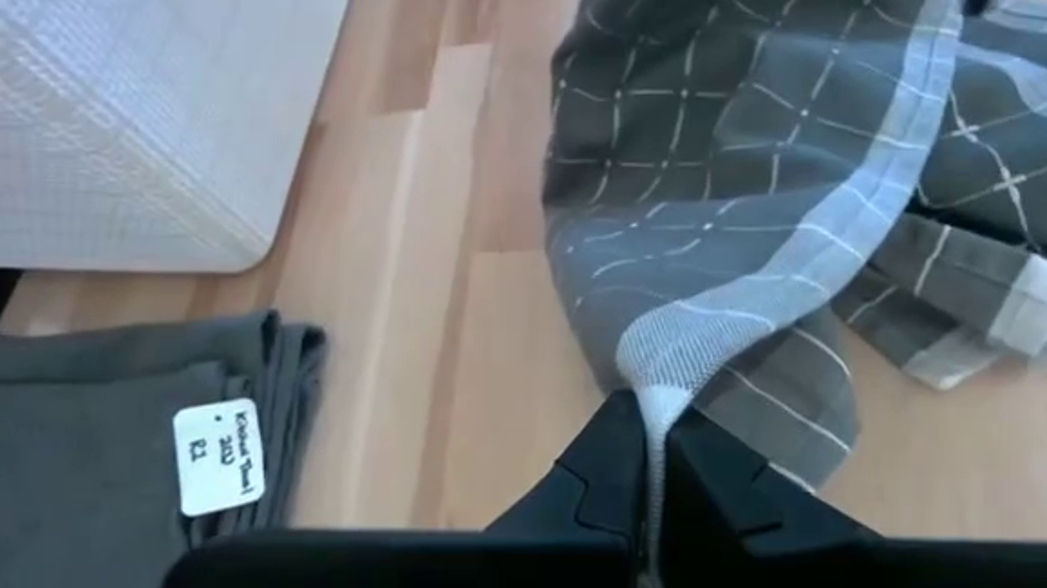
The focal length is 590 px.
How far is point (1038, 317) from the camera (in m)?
0.223
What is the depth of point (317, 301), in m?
0.335
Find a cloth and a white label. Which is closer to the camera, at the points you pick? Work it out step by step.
Cloth: at (87, 391), depth ≈ 30.6 cm
White label: at (216, 427), depth ≈ 27.8 cm
Comparison: 27.8 < 30.6
Closer: white label
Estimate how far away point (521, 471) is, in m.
0.275
